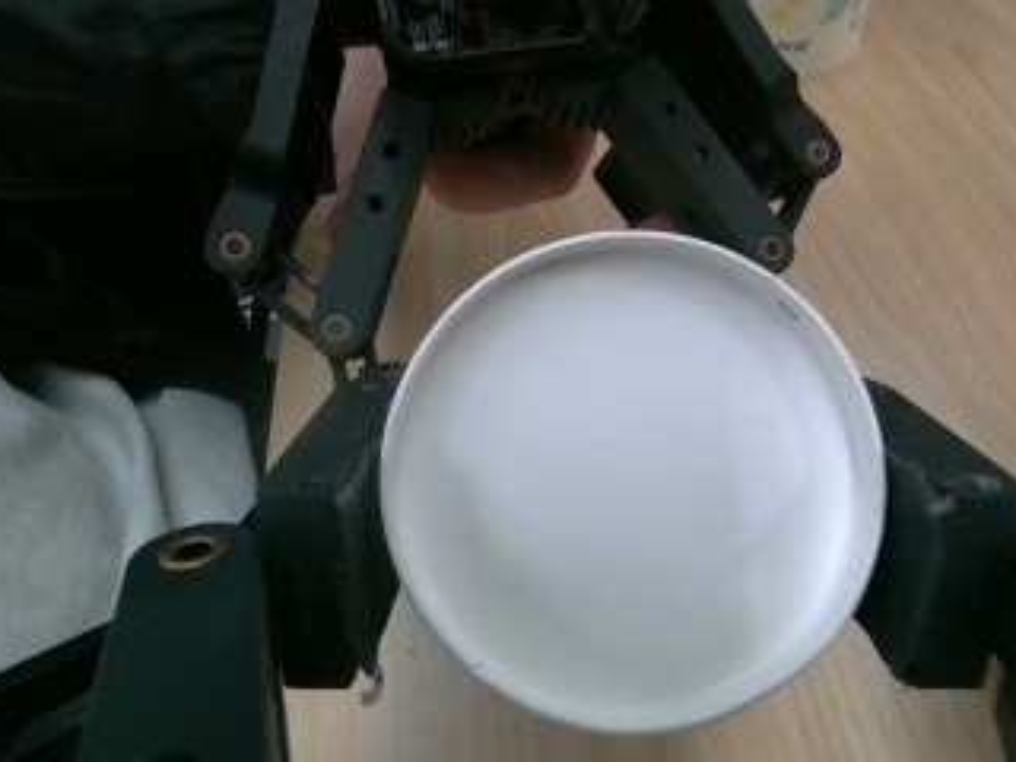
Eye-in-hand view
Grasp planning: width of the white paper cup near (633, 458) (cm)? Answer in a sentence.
To fit around the white paper cup near (633, 458), the fingers should spread 5.4 centimetres.

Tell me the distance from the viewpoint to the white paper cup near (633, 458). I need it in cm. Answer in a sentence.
The white paper cup near (633, 458) appears at a camera distance of 7.8 centimetres.

